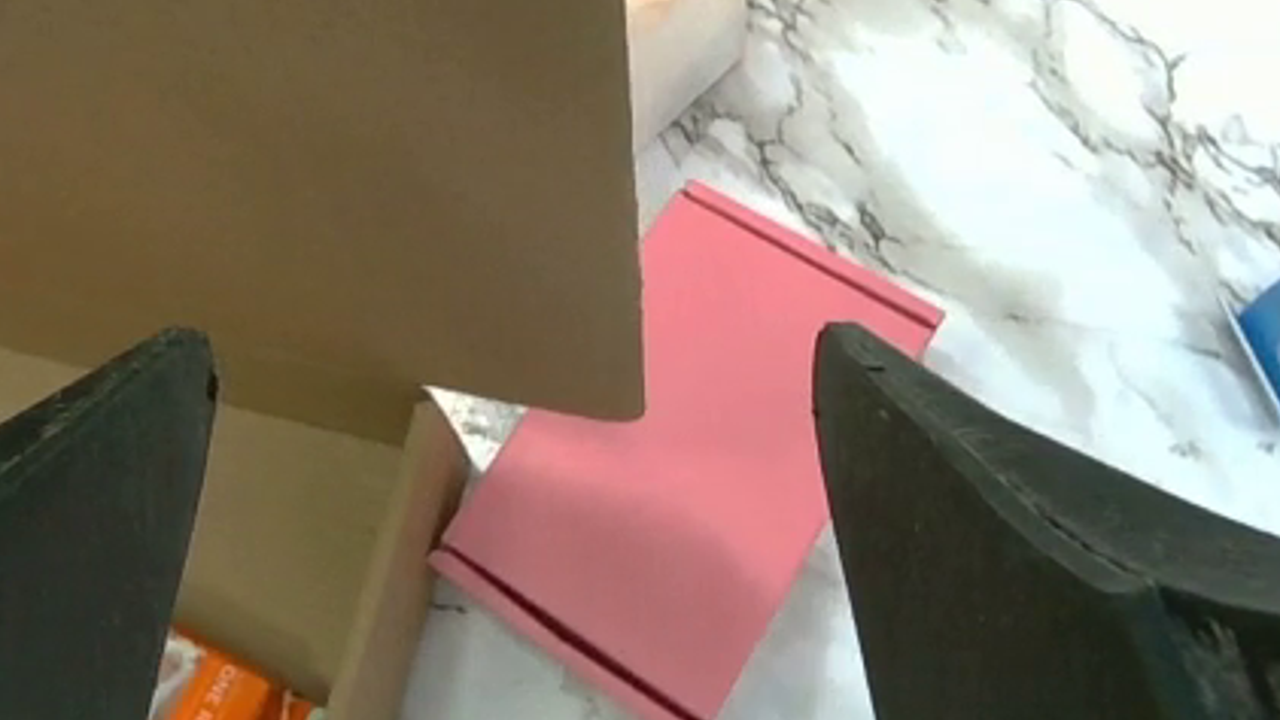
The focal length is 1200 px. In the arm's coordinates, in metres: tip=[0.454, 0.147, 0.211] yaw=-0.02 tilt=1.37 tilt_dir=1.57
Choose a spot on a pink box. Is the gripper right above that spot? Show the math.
Pink box: pixel (640, 548)
Going straight down, the gripper lands at: (591, 598)
Offset right in the picture ≈ 0.013 m
Offset up in the picture ≈ 0.011 m
Picture right, in the arm's axes = (cos(yaw), sin(yaw)) = (cos(-0.02), sin(-0.02)) = (1.000, -0.020)
Picture up, in the arm's axes = (-sin(yaw), cos(yaw)) = (0.020, 1.000)
Move = offset right · picture right + offset up · picture up = 0.013 · (1.000, -0.020) + 0.011 · (0.020, 1.000) = (0.013, 0.011) m
New position = tip + move = (0.454, 0.147) + (0.013, 0.011) = (0.467, 0.158) m
Distance to move = √(0.013² + 0.011²) = 0.017 m
Lined up (within 0.02 m)? 0.017 < 0.02, so yes
